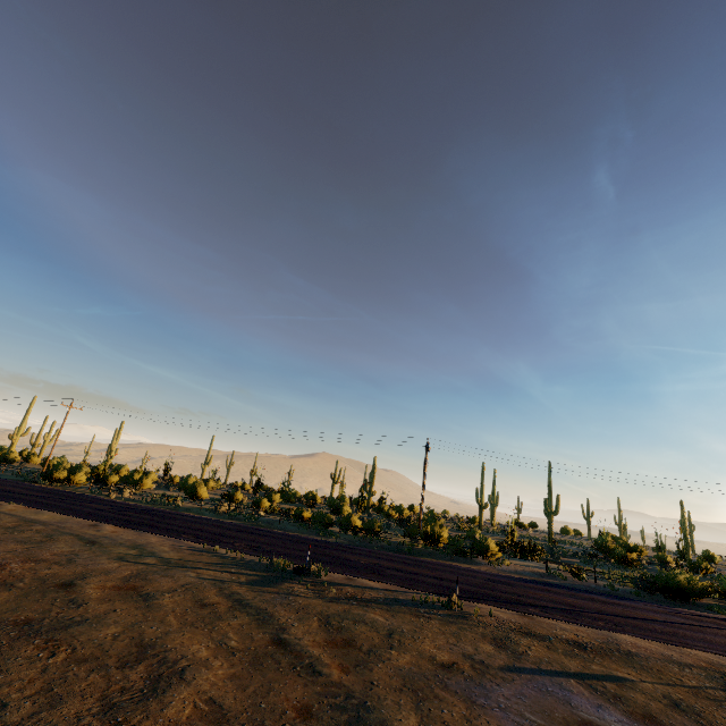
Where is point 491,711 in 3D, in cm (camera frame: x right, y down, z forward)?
(269, 730, 759)

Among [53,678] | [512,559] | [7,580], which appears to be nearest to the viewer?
[53,678]

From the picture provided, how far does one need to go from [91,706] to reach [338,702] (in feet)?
14.2

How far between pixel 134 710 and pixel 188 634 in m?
3.08

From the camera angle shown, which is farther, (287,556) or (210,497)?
(210,497)

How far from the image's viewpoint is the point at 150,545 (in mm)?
16922

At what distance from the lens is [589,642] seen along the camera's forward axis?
1225cm

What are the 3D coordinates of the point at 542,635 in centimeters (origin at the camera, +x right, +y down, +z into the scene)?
(611, 927, 1233)

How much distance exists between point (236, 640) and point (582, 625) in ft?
42.9

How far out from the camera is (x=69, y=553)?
46.7 feet

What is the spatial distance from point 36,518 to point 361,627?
1893cm

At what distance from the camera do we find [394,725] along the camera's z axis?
667cm

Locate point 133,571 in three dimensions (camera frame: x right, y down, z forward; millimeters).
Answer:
(-8340, 7558, 13180)

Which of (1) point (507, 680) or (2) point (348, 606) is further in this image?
(2) point (348, 606)

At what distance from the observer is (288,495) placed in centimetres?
5253

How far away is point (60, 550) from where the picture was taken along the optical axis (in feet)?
47.1

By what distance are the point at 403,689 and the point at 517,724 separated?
233cm

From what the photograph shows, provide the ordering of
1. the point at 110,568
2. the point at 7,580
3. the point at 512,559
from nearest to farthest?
the point at 7,580 < the point at 110,568 < the point at 512,559

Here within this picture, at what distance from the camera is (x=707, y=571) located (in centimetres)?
3525

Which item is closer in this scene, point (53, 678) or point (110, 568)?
point (53, 678)

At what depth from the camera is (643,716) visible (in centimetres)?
827

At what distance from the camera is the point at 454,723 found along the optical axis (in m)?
7.01

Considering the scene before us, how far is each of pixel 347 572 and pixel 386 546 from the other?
10570mm
